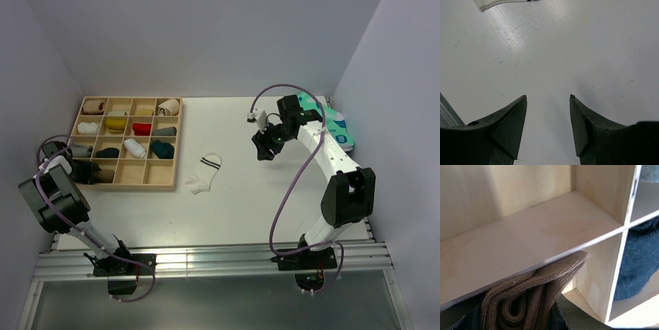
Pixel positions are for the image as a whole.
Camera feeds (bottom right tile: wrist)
The Euclidean distance from the gripper fingertips to the springy brown roll seen at (518, 312) is 41 millimetres.
